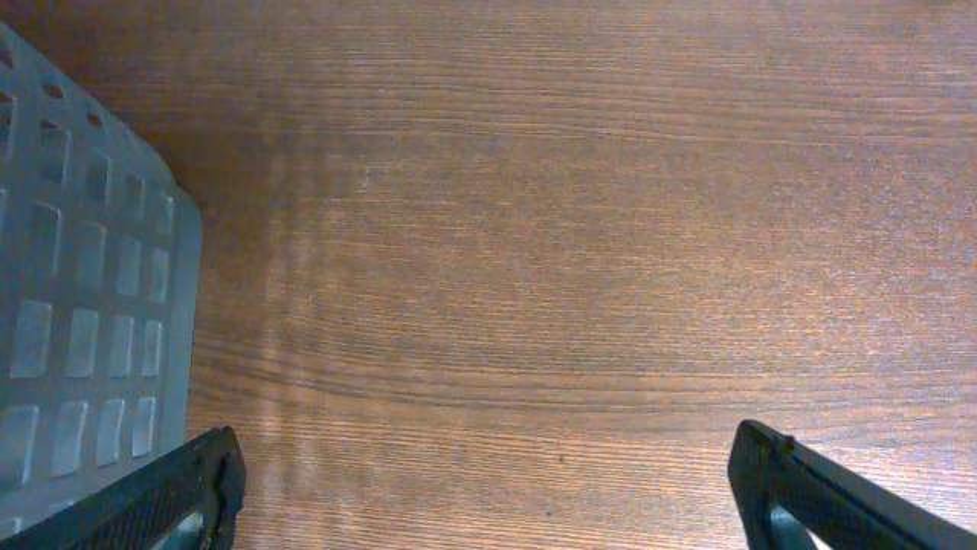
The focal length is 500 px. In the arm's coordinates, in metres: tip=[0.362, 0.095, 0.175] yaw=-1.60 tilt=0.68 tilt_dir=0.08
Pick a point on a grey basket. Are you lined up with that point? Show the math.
Grey basket: pixel (99, 220)
Spot straight below the gripper: (517, 410)
Offset right in the image: about -0.180 m
Offset up in the image: about 0.082 m
Image right, in the arm's axes = (cos(yaw), sin(yaw)) = (cos(-1.60), sin(-1.60)) = (-0.029, -1.000)
Image up, in the arm's axes = (-sin(yaw), cos(yaw)) = (1.000, -0.029)
Move = offset right * image right + offset up * image up = -0.180 * (-0.029, -1.000) + 0.082 * (1.000, -0.029) = (0.087, 0.178) m
Target = tip + move = (0.362, 0.095) + (0.087, 0.178) = (0.449, 0.273) m
Length of the move = sqrt(0.087^2 + 0.178^2) = 0.198 m
Lined up (within 0.02 m)? 0.198 >= 0.02, so no
